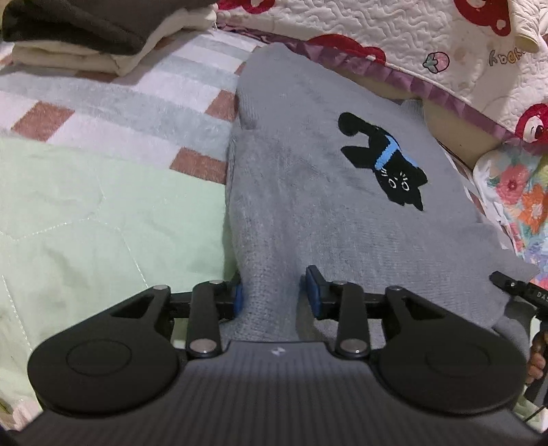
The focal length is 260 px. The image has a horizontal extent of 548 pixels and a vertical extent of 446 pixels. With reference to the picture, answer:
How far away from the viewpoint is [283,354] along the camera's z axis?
60mm

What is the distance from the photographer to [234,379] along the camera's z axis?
51 millimetres

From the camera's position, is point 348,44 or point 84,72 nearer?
point 84,72

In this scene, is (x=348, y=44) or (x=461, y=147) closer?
(x=348, y=44)

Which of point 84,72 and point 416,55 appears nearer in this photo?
point 84,72

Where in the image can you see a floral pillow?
(517, 192)

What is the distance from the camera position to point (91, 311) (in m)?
0.126

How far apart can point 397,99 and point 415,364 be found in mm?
685

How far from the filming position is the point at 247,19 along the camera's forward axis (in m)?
0.467

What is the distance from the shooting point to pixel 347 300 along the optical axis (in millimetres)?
89

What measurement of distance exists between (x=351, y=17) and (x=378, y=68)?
0.146 meters

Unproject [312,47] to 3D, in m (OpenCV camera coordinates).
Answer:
(0.082, -0.392, 0.509)

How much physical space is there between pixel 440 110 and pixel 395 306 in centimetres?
71.6

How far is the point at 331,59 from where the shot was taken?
0.524 meters

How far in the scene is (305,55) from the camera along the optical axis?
0.526 meters

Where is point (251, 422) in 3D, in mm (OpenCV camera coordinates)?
(-5, 40, 38)

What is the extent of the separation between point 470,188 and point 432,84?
0.937 feet

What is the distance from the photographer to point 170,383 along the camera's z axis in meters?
0.046
